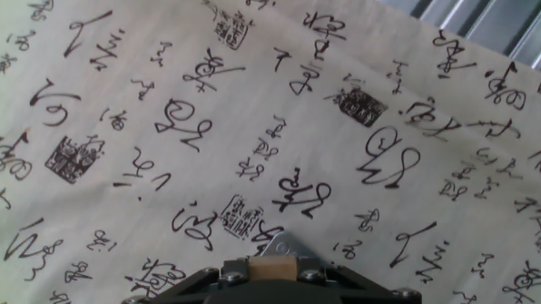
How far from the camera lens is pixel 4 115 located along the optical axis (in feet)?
1.067

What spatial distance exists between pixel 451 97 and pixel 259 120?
0.509ft

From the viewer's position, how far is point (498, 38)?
0.330 meters

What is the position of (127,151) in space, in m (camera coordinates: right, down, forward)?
(-0.112, -0.001, 0.325)

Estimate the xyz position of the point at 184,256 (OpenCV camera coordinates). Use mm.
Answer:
(-67, 82, 323)

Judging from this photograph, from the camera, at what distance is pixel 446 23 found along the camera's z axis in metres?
0.331

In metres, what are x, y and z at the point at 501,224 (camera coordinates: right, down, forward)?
(0.184, 0.058, 0.324)

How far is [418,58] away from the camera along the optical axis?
326mm

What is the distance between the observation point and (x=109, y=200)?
323 mm

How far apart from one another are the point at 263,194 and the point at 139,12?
6.85 inches

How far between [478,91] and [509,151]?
5.4 centimetres

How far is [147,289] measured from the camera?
323 mm

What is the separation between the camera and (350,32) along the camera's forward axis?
1.070 feet

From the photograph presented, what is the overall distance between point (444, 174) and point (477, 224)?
48 millimetres

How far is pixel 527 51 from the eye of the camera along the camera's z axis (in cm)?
32.8

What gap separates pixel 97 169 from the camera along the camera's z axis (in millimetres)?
323

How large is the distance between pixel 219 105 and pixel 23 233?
18.1cm

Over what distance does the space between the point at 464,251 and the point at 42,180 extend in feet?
1.100
